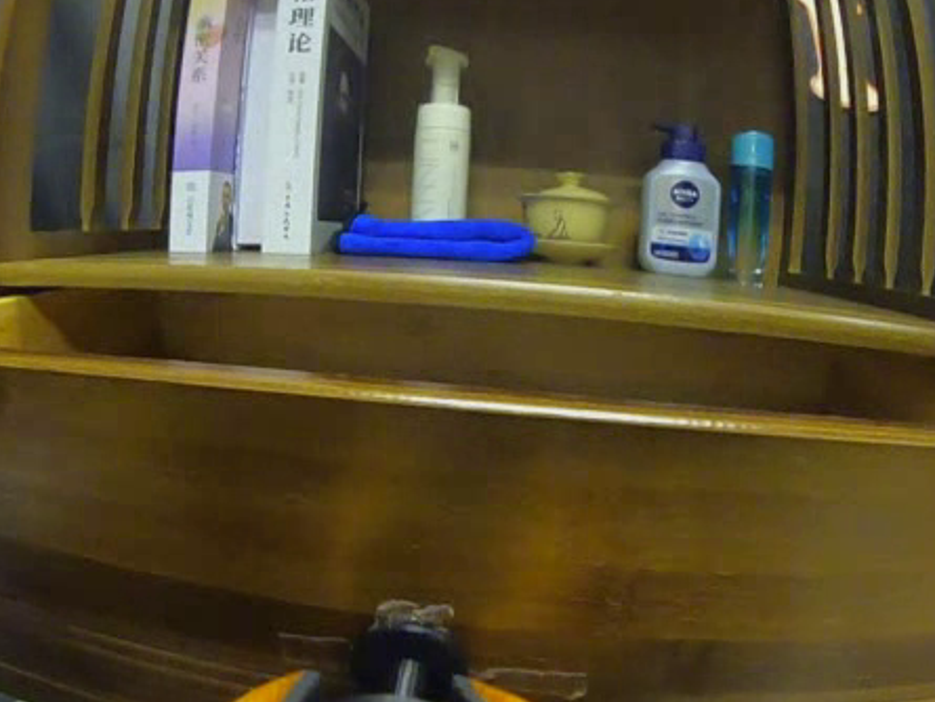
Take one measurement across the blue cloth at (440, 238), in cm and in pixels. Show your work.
Actual span ≈ 13.3 cm
Edge pixels: (341, 234), (532, 242)
Apparent span = sqrt((532 - 341)^2 + (242 - 234)^2) = 191 px
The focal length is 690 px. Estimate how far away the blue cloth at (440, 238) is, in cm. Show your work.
Distance from the camera = focal length * actual span / apparent span = 690 * 13.3 / 191 = 48.0 cm
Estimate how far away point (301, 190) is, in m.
0.44
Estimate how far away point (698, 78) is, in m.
0.53
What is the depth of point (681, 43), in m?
0.52
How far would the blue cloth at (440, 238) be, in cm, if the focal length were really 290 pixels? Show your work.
Distance from the camera = focal length * actual span / apparent span = 290 * 13.3 / 191 = 20.2 cm
